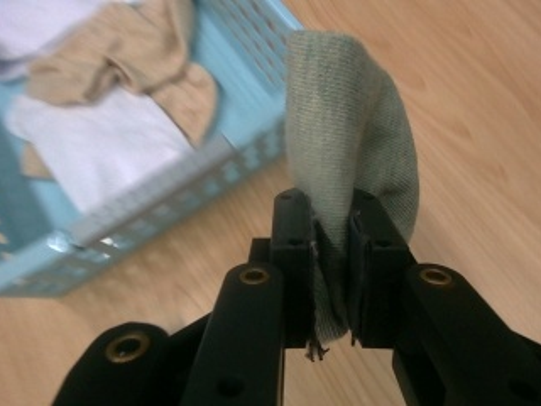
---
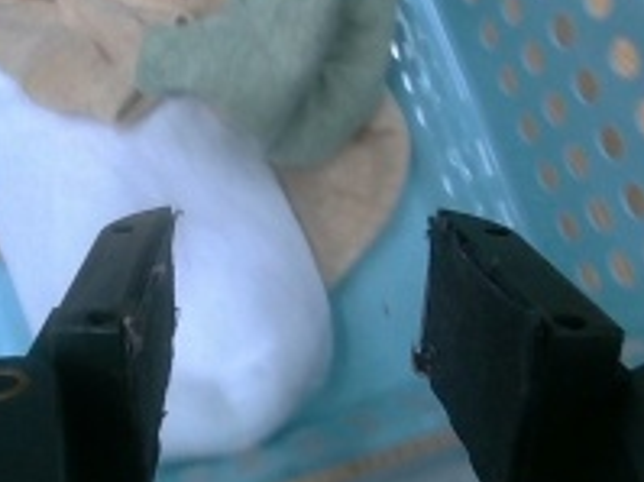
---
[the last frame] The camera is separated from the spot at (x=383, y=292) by 21.7 cm.
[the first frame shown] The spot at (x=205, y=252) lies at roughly 23.7 cm from the camera.
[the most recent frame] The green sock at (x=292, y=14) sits 16.4 cm from the camera.
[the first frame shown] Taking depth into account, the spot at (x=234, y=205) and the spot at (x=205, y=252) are 3.6 cm apart.
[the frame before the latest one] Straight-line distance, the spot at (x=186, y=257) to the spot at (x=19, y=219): 11.4 cm.
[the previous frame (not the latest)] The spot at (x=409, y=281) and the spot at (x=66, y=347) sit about 22.5 cm from each other.
